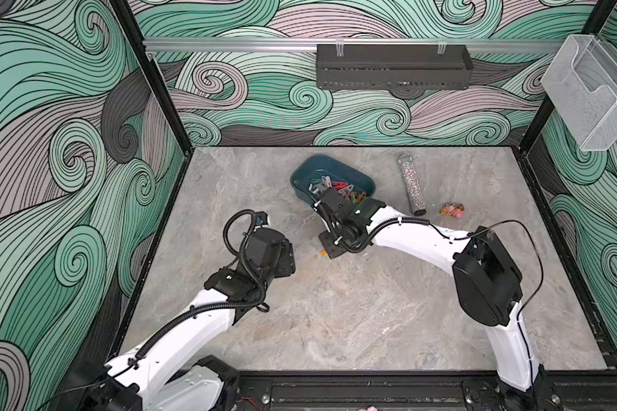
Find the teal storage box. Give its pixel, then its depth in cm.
(307, 168), 110.4 cm
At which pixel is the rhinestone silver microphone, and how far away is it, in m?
(405, 159), 1.144 m
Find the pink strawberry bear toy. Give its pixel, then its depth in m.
(457, 210), 1.023 m
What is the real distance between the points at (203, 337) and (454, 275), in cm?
37.9
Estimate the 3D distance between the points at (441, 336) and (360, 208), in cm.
40.6
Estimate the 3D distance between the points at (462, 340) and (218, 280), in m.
0.58
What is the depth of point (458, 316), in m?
0.87
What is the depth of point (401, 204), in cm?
106.7
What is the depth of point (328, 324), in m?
0.85
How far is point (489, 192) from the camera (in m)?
1.12
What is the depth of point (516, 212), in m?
1.07
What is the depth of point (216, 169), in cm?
118.0
